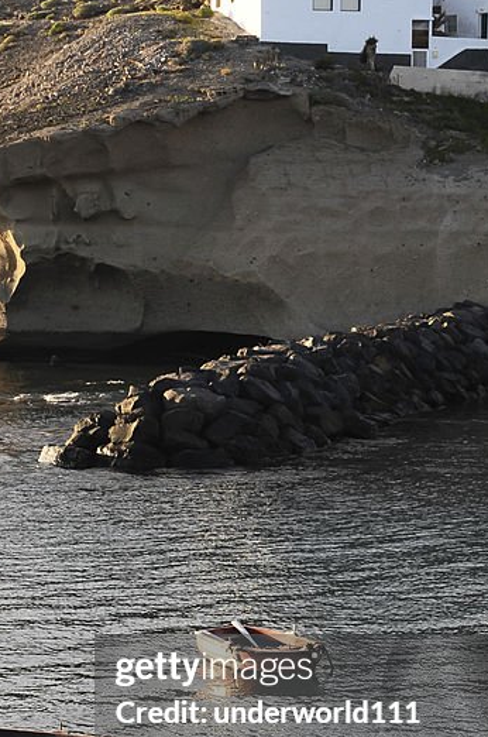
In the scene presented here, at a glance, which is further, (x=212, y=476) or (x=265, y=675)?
(x=212, y=476)

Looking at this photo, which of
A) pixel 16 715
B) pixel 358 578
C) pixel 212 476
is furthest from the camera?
pixel 212 476

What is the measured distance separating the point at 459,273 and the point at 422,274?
1.69m

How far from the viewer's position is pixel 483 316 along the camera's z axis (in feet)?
245

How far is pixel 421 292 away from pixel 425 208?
3.90 metres

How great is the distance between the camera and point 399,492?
162 feet

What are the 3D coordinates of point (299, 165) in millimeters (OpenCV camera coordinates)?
(2607, -9491, 78400)

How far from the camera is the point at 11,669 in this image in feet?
105

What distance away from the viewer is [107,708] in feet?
98.7

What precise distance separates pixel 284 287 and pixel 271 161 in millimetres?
6250

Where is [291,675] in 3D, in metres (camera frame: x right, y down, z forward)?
(0.92, 5.98, 32.07)

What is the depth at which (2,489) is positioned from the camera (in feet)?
162

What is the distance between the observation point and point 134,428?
54.5m

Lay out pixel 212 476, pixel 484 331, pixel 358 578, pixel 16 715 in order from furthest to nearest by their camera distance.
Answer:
pixel 484 331
pixel 212 476
pixel 358 578
pixel 16 715

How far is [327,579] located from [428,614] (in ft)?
13.0

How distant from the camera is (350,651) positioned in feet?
110

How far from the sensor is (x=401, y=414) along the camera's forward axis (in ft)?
211

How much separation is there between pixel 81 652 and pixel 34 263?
46.6 metres

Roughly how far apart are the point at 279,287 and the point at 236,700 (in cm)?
4721

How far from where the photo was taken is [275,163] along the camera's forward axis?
78563 millimetres

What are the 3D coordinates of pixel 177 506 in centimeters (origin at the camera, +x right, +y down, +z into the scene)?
(-195, 400, 4798)

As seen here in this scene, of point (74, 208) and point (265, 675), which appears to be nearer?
point (265, 675)
